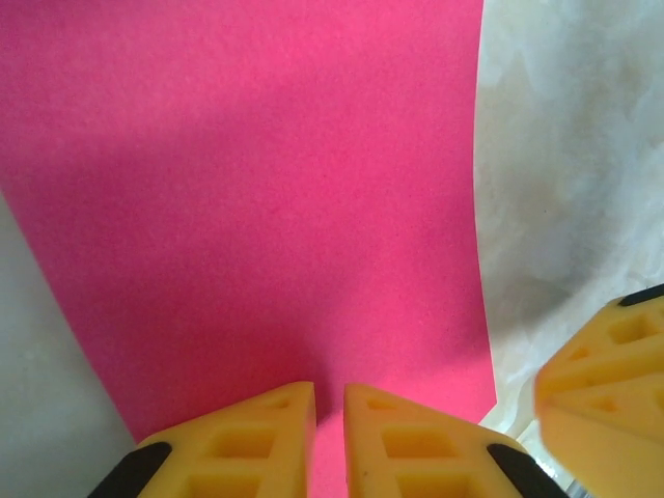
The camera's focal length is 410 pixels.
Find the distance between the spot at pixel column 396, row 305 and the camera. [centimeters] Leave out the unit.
10.4
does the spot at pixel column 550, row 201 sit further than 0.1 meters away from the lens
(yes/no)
Yes.
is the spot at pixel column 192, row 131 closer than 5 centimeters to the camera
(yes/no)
No.
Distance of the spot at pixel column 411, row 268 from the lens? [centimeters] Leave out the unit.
10.5
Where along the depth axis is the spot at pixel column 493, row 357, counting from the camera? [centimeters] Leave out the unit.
13.7
